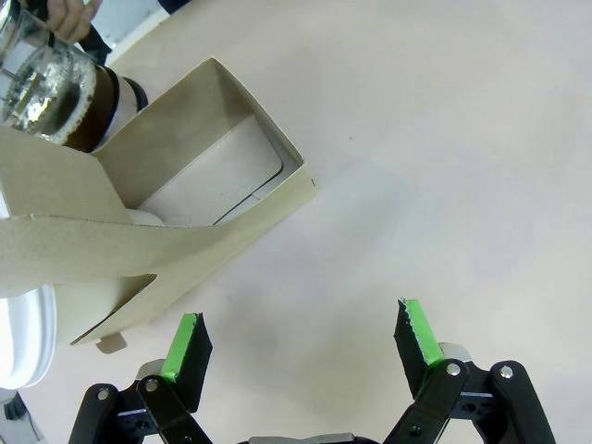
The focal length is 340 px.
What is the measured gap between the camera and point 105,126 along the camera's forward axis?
0.746 feet

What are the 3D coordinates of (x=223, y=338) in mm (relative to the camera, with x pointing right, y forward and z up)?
(-55, 244, -85)

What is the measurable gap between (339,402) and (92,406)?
19.4 centimetres

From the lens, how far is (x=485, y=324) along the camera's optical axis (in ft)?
0.711

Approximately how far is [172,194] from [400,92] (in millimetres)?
201

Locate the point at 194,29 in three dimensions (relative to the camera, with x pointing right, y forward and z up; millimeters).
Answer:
(-98, 276, 192)

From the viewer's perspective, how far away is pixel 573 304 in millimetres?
205

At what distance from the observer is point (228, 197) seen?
0.831 ft

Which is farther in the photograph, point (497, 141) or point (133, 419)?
point (497, 141)

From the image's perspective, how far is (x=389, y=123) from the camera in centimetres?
24.2

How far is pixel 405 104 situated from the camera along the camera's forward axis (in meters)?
0.241

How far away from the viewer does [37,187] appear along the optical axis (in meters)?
0.101

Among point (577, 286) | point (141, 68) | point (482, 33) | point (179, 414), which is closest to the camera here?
point (179, 414)

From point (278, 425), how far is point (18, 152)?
0.248 metres

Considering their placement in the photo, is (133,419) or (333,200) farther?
(333,200)

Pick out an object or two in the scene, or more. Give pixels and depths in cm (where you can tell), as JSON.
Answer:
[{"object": "bench", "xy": [444, 138], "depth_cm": 23.4}, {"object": "brown cardboard carrier", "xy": [184, 231]}, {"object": "drink", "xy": [93, 116], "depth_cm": 21.0}, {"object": "glass jug", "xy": [51, 88]}]

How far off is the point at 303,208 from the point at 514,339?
0.195 m

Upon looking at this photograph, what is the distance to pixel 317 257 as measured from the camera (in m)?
0.240
